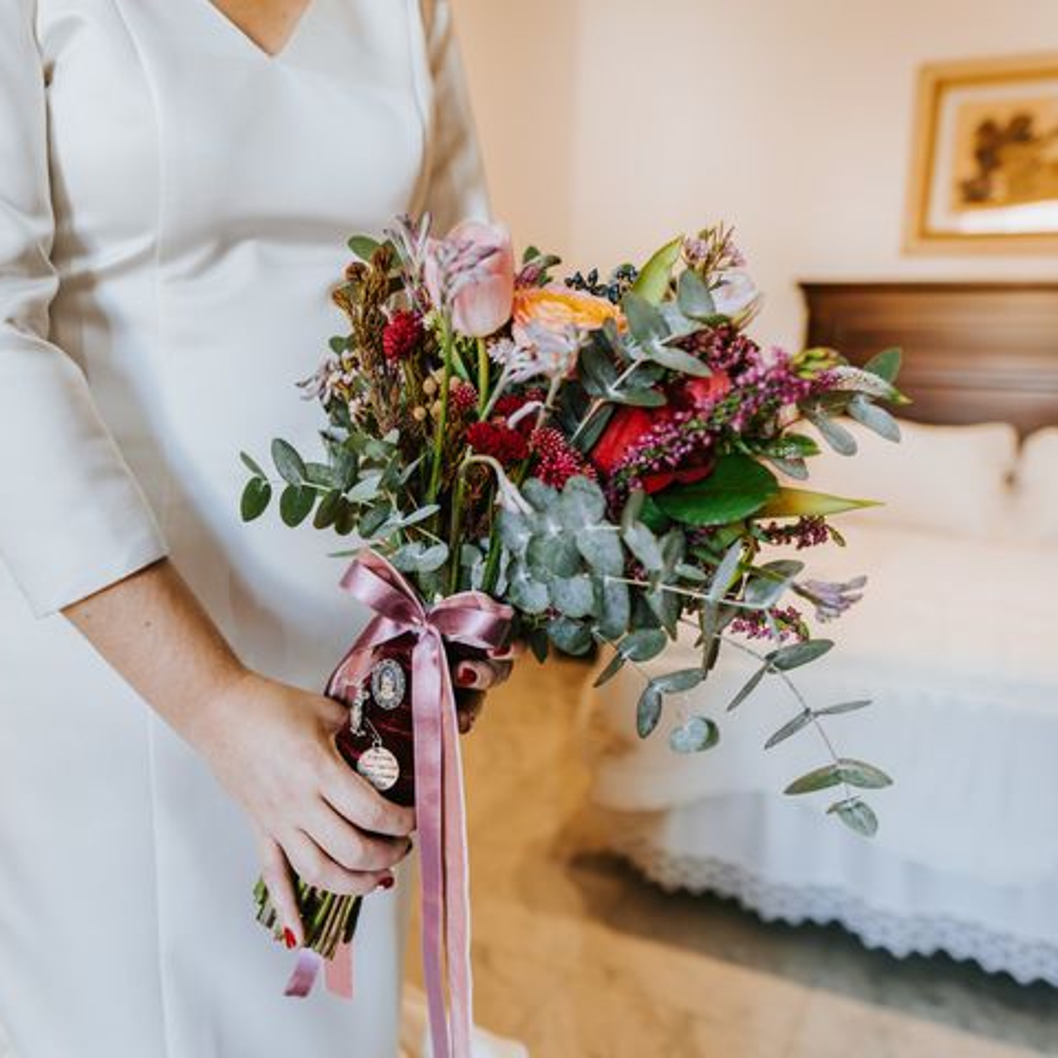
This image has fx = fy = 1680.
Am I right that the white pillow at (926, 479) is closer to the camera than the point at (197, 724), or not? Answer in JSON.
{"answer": false}
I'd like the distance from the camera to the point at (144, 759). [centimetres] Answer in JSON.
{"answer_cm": 119.7}
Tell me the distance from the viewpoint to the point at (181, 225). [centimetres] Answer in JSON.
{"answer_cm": 113.4}
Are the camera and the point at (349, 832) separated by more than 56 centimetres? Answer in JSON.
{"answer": true}
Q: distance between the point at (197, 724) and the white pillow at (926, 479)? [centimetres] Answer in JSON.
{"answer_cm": 311.6}
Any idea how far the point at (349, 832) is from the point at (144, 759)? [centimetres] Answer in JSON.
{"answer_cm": 22.8}
